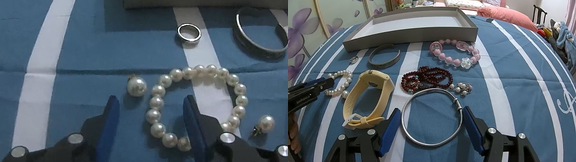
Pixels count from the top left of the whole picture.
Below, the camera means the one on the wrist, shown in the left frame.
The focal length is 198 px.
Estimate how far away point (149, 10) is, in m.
0.192
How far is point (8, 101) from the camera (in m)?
0.119
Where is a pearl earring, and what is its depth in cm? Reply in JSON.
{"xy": [265, 123], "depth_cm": 11.5}
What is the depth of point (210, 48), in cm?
16.6
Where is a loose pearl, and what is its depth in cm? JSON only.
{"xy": [137, 87], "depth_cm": 12.9}
